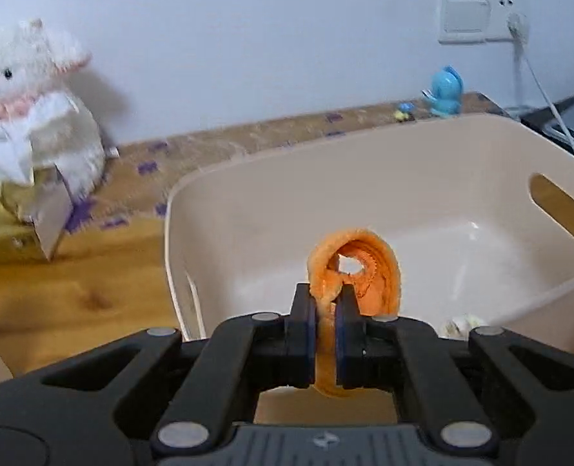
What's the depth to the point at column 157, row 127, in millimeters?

666 millimeters, roughly.

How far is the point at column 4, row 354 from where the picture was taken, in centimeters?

37.2 centimeters or so.

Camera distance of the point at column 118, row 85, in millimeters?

The camera is 615 millimeters from the point at column 118, row 85.

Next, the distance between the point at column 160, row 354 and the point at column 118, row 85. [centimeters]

Around 60.9 centimeters, point to point.

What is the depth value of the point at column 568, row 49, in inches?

28.4 inches from the camera.

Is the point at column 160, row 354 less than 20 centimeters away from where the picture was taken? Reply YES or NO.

YES

